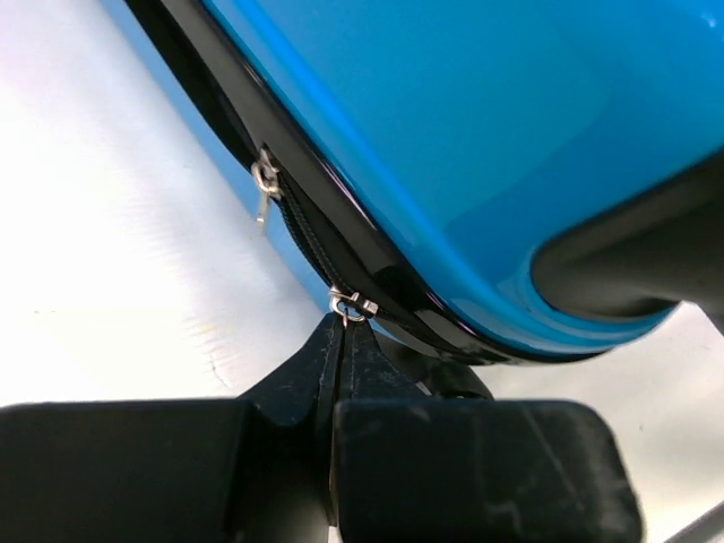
(1) Quick one: the surface at (657, 436) or the surface at (358, 307), which is farther out from the camera? Reply in plain English.
Solution: The surface at (657, 436), I'd say.
(2) whats closer to the camera the surface at (663, 278) or the surface at (438, 377)
Reply in plain English.
Solution: Should be the surface at (663, 278).
(3) How far is the surface at (0, 201) from where the picture was taken, in centimetres? Reply in plain English.
Solution: Around 22.0cm.
